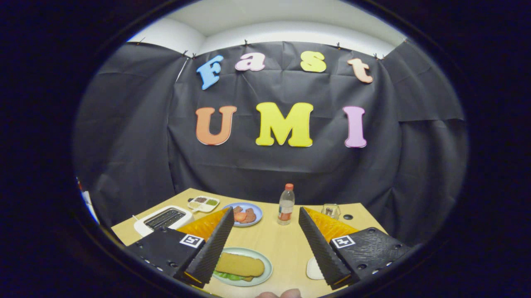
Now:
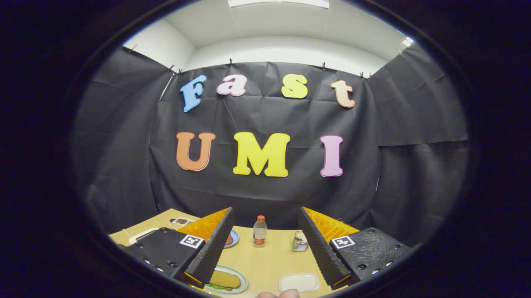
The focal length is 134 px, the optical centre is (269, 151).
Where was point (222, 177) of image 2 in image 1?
[245, 150]
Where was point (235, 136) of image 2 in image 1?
[258, 107]
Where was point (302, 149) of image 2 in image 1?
[325, 118]
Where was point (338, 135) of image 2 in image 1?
[360, 107]
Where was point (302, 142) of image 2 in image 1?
[325, 113]
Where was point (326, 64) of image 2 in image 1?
[340, 44]
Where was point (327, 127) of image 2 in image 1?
[348, 99]
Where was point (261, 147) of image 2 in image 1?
[284, 116]
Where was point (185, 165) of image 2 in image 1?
[206, 140]
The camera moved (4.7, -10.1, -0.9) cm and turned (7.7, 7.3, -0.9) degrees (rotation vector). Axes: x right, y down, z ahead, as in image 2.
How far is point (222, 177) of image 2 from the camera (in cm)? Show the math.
In image 1: (245, 150)
Lens distortion: too large to triangulate
Estimated depth ≈ 83.7 cm
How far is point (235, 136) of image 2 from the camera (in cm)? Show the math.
In image 1: (258, 107)
Lens distortion: too large to triangulate
Estimated depth ≈ 85.5 cm
